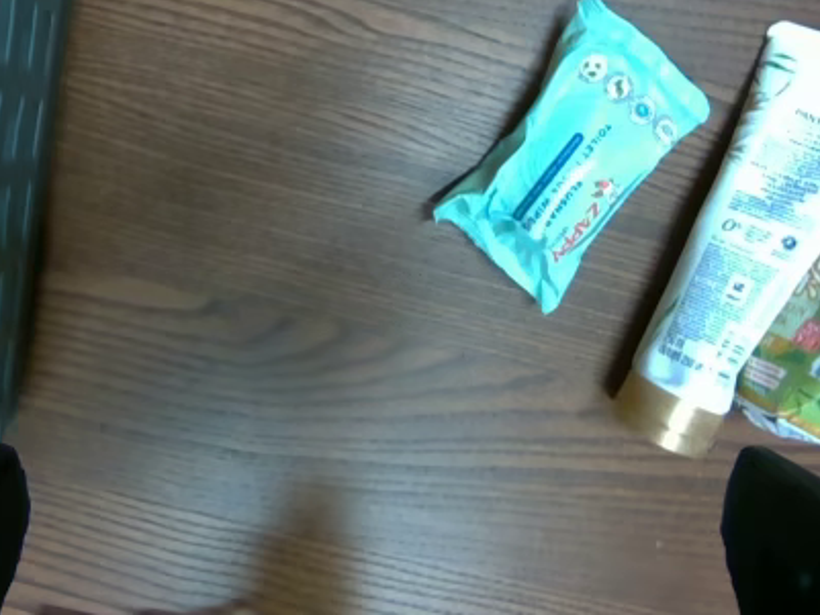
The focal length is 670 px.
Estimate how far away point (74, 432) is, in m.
0.360
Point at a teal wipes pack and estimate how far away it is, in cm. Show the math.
Location: (532, 205)
Endpoints: (488, 254), (654, 46)
Apparent size = sqrt((654 - 488)^2 + (254 - 46)^2) = 266 px
Actual size: about 12.3 cm
Depth = focal length * actual size / apparent size = 670 * 12.3 / 266 = 31.0 cm
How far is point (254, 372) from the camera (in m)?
0.356
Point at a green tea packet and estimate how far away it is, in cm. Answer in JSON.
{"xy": [804, 376], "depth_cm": 30.2}
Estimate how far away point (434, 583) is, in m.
0.375
